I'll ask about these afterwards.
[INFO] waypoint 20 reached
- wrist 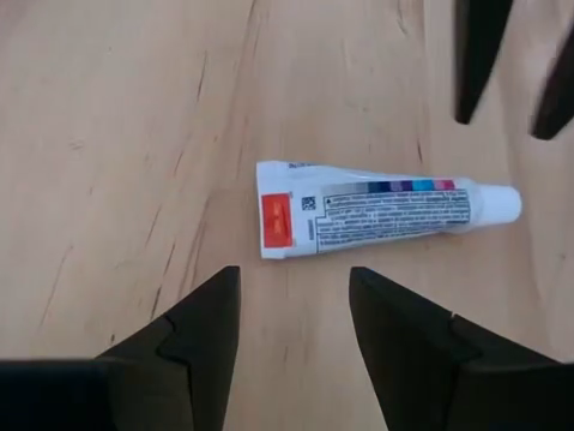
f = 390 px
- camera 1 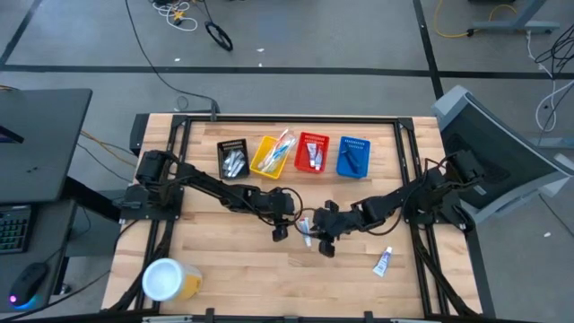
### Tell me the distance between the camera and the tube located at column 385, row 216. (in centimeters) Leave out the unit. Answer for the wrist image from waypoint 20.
13.9

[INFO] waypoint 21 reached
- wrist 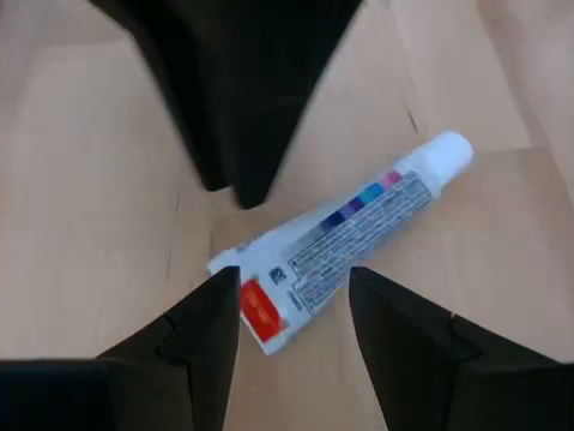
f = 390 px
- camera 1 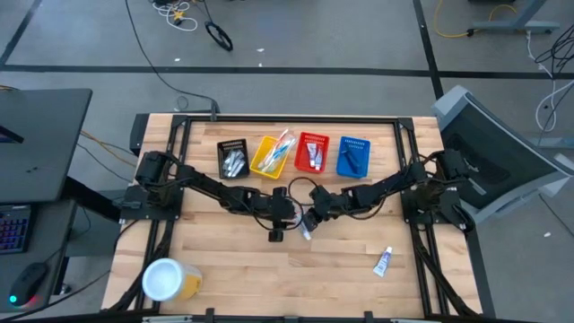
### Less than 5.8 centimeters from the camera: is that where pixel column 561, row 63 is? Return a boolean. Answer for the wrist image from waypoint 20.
false

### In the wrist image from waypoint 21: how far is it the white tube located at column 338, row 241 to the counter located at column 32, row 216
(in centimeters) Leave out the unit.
12.4

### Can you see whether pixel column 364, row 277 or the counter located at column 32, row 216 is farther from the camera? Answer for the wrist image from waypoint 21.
counter located at column 32, row 216

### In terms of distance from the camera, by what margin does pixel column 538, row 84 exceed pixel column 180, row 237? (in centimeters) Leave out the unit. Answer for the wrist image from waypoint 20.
8.2

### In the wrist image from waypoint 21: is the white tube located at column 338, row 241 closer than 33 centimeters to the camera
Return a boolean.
true

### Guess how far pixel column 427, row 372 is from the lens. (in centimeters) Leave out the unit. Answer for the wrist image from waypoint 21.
6.7

